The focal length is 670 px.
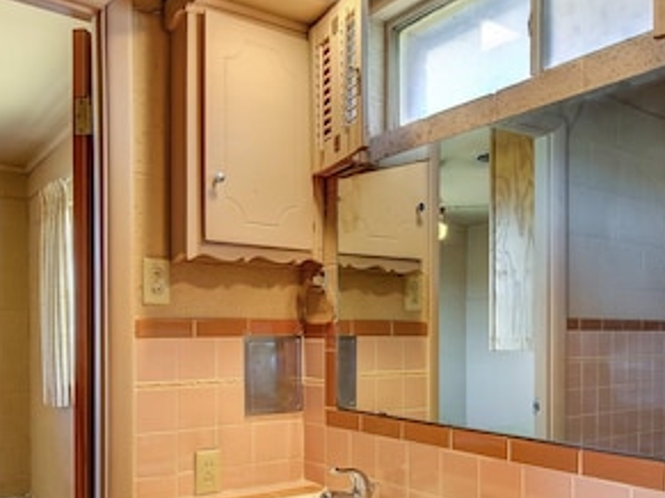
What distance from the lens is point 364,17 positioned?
1.66 meters

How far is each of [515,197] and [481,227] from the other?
0.35ft

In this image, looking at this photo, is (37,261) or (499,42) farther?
(37,261)

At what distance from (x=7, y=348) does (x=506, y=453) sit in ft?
14.0

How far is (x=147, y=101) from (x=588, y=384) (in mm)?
1236

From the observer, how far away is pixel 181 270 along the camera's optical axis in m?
1.73

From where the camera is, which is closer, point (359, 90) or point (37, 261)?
point (359, 90)

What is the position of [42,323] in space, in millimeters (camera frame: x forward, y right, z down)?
(4128, -1803, 474)

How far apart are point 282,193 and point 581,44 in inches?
30.5

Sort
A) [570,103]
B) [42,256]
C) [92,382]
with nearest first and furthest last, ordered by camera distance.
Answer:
[570,103]
[92,382]
[42,256]

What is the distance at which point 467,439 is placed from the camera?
1.36m

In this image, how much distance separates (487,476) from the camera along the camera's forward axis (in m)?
1.30

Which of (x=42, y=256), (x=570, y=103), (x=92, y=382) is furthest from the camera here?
(x=42, y=256)

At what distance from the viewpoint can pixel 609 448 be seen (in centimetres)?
111

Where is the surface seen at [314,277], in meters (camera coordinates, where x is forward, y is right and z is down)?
(1.87, -0.05, 0.09)

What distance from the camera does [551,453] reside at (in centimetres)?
118

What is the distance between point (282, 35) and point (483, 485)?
1216mm

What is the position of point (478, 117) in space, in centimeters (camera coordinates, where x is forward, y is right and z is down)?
(151, 32, -28)

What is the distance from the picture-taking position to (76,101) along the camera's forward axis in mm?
1789

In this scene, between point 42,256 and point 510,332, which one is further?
point 42,256

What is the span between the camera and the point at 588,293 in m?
1.32

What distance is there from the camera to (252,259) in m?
1.78

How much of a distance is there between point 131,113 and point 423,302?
856 millimetres
